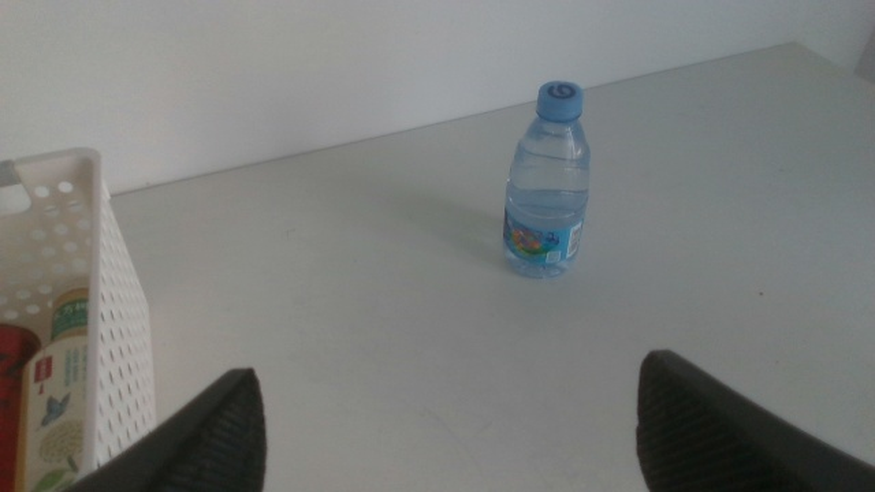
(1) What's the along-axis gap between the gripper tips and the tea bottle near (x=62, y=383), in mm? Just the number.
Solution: 226
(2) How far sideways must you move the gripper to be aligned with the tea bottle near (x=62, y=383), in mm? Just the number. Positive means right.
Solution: -234
